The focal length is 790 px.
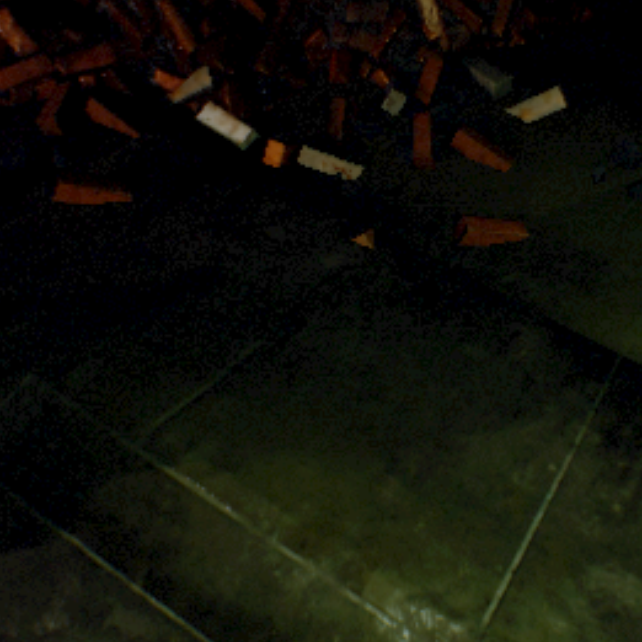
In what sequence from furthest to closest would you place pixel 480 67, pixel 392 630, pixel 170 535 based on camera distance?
1. pixel 480 67
2. pixel 170 535
3. pixel 392 630

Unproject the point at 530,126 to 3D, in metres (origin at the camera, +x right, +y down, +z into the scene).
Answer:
(1.10, -1.01, 3.88)

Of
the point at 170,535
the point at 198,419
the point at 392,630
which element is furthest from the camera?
the point at 198,419

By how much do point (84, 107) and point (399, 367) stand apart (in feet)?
7.11

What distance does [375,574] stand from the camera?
99.8 inches

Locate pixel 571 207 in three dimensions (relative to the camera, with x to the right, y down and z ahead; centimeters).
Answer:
(122, -55, 363)

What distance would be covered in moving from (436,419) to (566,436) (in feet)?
1.64

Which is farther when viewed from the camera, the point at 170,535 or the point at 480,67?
the point at 480,67

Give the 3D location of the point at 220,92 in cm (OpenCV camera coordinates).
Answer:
(-51, -121, 411)

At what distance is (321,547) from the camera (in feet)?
8.51

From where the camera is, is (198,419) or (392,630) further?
(198,419)

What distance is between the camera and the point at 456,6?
13.0 ft

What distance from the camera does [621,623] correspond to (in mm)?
2530

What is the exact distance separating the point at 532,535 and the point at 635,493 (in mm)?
445

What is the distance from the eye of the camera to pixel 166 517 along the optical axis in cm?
270

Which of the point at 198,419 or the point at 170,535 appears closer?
the point at 170,535

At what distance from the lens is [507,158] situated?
3.75 m

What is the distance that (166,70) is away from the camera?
4079 millimetres

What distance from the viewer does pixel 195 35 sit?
157 inches

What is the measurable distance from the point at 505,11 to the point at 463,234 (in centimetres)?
140

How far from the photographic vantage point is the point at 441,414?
3.04 metres

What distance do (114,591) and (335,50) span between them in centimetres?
284

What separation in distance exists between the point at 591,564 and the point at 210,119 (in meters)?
2.75
